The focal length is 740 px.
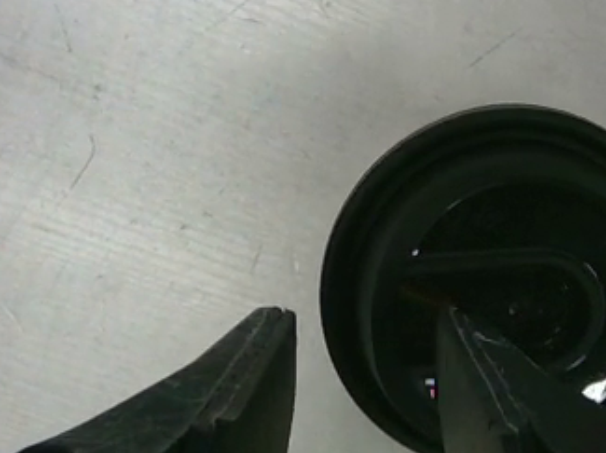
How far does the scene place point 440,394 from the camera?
0.146 metres

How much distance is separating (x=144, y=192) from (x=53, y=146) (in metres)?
0.035

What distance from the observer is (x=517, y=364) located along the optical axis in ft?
0.343

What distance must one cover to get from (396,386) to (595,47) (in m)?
0.151

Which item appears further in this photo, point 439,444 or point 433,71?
point 433,71

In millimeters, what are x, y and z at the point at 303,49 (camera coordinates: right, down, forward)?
(0, -61, 251)

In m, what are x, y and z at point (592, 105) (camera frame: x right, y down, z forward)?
(0.102, -0.043, 0.250)

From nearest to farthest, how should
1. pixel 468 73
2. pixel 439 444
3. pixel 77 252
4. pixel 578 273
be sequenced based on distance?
1. pixel 578 273
2. pixel 439 444
3. pixel 468 73
4. pixel 77 252

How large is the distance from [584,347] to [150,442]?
0.375ft

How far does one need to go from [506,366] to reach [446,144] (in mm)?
71

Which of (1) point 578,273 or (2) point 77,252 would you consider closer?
(1) point 578,273

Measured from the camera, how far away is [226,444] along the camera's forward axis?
0.280 ft

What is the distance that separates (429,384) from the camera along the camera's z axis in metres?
0.164

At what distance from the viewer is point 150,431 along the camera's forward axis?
0.084 meters

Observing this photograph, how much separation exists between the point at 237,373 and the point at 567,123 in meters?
0.097

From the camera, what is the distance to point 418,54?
0.817 feet

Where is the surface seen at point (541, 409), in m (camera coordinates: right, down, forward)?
(0.029, 0.022, 0.087)

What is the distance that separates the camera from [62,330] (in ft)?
0.909

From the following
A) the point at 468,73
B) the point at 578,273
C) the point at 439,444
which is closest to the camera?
the point at 578,273

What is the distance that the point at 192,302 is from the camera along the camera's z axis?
0.894 feet

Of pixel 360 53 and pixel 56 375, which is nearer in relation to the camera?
pixel 360 53

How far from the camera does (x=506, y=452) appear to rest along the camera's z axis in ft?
0.254

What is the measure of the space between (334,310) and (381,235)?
23mm
